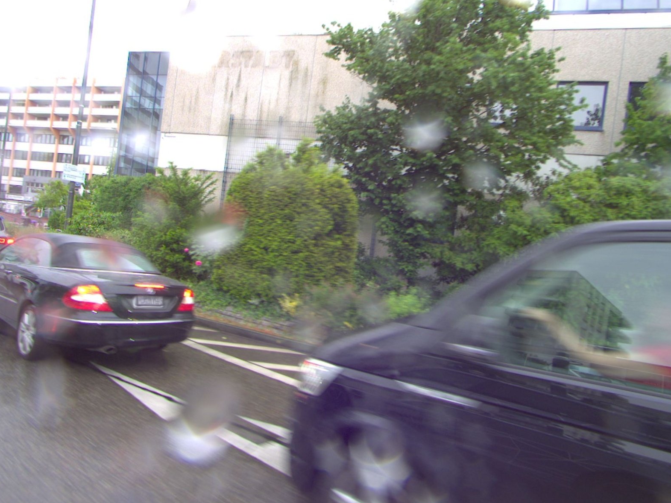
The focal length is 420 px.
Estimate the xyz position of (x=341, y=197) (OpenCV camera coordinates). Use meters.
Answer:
(0.11, -1.05, 8.50)

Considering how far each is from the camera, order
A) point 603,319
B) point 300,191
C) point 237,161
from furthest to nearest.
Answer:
1. point 237,161
2. point 300,191
3. point 603,319

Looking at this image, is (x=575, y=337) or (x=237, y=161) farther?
(x=237, y=161)

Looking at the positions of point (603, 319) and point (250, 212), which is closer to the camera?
point (603, 319)

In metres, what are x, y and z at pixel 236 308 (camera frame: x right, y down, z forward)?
(-2.09, 1.14, 8.76)

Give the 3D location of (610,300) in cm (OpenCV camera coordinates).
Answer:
(109, 19, 171)

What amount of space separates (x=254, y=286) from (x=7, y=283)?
13.7ft

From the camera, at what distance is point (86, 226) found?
1303cm

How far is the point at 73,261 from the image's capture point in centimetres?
481

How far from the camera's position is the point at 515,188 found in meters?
14.6

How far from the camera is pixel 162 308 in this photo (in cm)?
496

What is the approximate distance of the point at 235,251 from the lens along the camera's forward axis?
8.83m

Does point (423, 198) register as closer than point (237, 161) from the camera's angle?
Yes

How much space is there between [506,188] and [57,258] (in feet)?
45.0

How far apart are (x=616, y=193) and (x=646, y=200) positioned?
704mm

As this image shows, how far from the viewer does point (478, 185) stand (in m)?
13.2

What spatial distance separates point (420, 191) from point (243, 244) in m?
6.70

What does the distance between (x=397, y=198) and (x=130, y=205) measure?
43.6 ft

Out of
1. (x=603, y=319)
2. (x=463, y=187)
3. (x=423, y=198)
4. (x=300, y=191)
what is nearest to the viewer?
(x=603, y=319)

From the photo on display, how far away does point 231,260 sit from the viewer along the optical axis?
29.2 feet

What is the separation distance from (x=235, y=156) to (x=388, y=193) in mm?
8845

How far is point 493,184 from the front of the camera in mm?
13684

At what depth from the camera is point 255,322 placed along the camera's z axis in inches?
323
